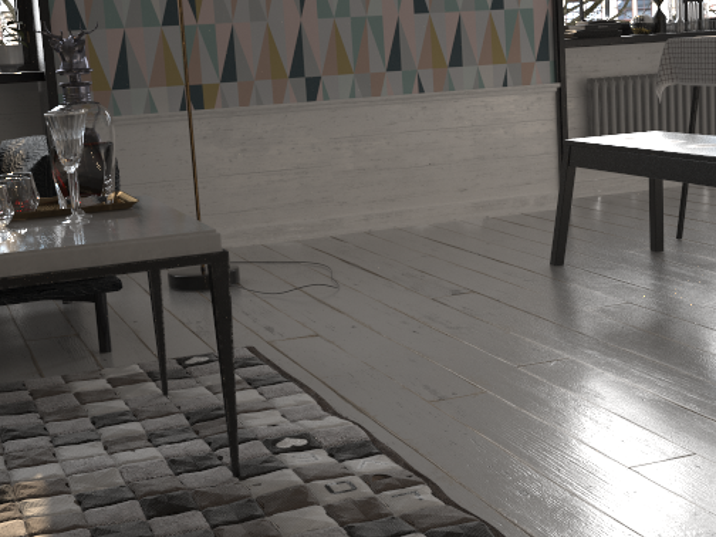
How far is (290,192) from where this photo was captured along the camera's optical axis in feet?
18.0

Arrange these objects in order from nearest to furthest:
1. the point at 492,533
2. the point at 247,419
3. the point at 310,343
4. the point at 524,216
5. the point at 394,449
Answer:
the point at 492,533 → the point at 394,449 → the point at 247,419 → the point at 310,343 → the point at 524,216

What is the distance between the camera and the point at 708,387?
2.91m

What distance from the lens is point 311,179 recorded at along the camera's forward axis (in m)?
5.52

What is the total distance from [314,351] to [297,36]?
2.27m

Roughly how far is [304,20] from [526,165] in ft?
4.14

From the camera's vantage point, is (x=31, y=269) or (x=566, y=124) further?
(x=566, y=124)

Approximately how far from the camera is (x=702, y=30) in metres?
6.17

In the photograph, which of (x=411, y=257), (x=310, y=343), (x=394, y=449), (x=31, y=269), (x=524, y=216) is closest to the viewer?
(x=31, y=269)

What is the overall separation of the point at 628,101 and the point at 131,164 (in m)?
2.52

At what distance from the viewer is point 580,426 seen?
2685 mm

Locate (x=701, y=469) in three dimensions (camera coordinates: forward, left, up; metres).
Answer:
(2.38, -0.66, -0.38)

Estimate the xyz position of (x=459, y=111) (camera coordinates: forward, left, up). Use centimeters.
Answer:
(571, -47, 72)

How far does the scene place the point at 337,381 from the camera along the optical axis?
125 inches

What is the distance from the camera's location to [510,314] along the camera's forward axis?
380 cm

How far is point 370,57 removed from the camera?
218 inches

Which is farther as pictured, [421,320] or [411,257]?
[411,257]

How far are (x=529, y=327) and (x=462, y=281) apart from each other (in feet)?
2.44

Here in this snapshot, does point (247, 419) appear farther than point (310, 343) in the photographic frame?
No

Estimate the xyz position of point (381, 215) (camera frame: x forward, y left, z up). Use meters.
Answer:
(5.64, -0.11, 0.24)

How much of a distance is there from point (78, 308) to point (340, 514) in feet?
7.54

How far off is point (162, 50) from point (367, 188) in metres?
1.08

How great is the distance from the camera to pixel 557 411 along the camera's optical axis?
2807mm
